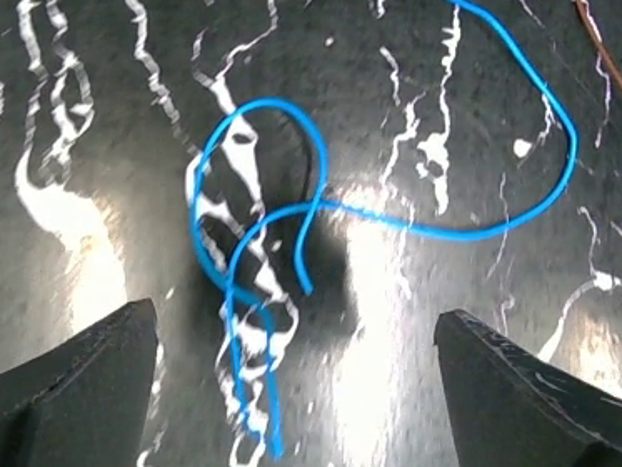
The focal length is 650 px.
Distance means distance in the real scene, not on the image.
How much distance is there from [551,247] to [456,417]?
11.5cm

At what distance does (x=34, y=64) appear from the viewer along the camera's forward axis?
209 millimetres

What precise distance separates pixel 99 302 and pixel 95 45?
84 millimetres

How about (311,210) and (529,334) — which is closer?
(311,210)

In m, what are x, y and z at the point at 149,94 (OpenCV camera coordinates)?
(-0.053, -0.046, 0.214)

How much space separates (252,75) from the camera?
0.710 ft

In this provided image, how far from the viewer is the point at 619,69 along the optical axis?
0.229 meters

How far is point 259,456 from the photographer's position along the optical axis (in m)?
0.228

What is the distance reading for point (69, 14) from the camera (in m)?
0.209

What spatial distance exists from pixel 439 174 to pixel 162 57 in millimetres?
101

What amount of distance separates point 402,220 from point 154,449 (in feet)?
0.384

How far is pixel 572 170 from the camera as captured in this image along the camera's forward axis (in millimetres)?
228

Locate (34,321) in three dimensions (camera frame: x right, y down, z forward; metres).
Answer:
(-0.093, 0.029, 0.216)

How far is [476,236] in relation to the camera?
8.91 inches

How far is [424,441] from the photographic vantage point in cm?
23.3

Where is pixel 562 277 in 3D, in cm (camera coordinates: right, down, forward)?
(9.0, 1.6, 23.3)

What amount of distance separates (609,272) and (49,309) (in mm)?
197

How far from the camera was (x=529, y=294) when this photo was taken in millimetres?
232
